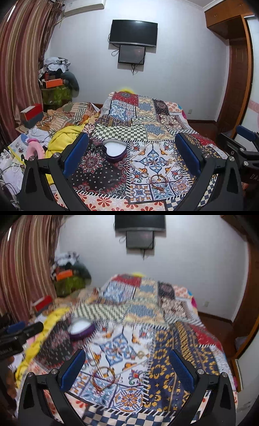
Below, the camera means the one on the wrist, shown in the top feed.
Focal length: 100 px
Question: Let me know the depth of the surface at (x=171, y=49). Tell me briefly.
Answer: The surface at (x=171, y=49) sits about 1.41 m away.

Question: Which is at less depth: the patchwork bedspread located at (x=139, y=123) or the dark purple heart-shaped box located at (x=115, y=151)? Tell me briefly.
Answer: Looks like the dark purple heart-shaped box.

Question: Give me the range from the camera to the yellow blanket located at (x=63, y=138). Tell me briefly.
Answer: Maybe 0.44 m.

